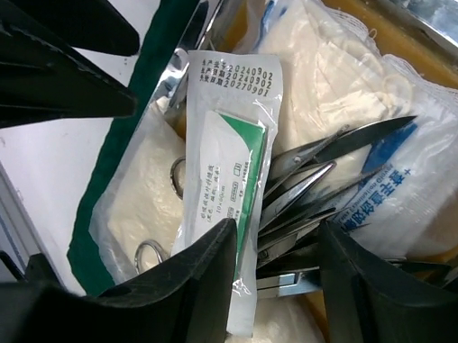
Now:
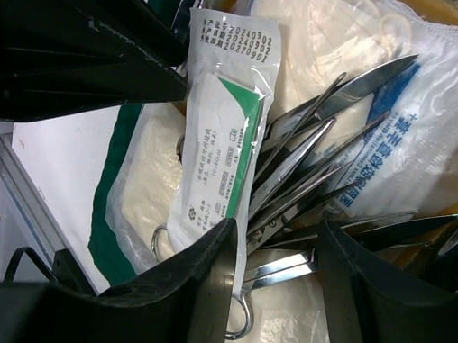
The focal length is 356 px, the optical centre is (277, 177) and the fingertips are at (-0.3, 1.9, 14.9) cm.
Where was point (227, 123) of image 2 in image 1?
[230, 158]
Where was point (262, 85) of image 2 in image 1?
[265, 118]
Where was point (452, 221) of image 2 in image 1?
[436, 269]
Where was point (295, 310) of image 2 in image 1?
[279, 340]
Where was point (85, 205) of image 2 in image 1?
[66, 213]
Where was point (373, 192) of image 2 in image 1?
[363, 234]
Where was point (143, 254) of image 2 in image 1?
[126, 269]
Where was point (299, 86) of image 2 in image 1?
[300, 128]
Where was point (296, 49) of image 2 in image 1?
[300, 94]
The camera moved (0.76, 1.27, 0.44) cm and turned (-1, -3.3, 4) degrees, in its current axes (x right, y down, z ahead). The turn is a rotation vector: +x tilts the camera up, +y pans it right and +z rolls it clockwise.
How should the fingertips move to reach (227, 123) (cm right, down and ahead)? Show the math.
In image 1: (230, 158)
Lens distortion: small
Corrected for the turn = (230, 158) rotated by (1, 3.3, -4) degrees = (249, 154)
Disparity in y = 154 - 123 = 31 px
Pixels from centre = 154 - 177 = -23 px
Depth = (focal length · move down - pixels from centre · move ahead) / disparity = (356 · 1.27 - (-23) · 0.44) / 31 = (452.12 - (-10.12)) / 31 = 462.24 / 31 = 14.9 cm
Right of the camera = (x - centre x) · depth / focal length = (227 - 277) · 14.9 / 356 = -2.1 cm
Down from the camera = (y - centre y) · depth / focal length = (123 - 177) · 14.9 / 356 = -2.3 cm
Offset = (right, down, depth) - fingertips = (-2.1, -2.3, 14.9) - (-0.3, 1.9, 14.9) = (-1.8, -4.2, 0.0) cm
If I closed now, would that point be between the fingertips? no
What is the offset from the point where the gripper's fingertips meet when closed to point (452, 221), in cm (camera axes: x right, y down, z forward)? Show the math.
In image 1: (436, 269)
Lens distortion: small
Corrected for the turn = (436, 269) rotated by (1, 3.3, -4) degrees = (467, 253)
Disparity in y = 253 - 221 = 32 px
Pixels from centre = 253 - 177 = 76 px
Depth = (focal length · move down - pixels from centre · move ahead) / disparity = (356 · 1.27 - 76 · 0.44) / 32 = (452.12 - 33.44) / 32 = 418.68 / 32 = 13.1 cm
Right of the camera = (x - centre x) · depth / focal length = (452 - 277) · 13.1 / 356 = 6.4 cm
Down from the camera = (y - centre y) · depth / focal length = (221 - 177) · 13.1 / 356 = 1.6 cm
Offset = (right, down, depth) - fingertips = (6.4, 1.6, 13.1) - (-0.3, 1.9, 14.9) = (6.7, -0.3, -1.8) cm
If I closed now, would that point be between the fingertips? no
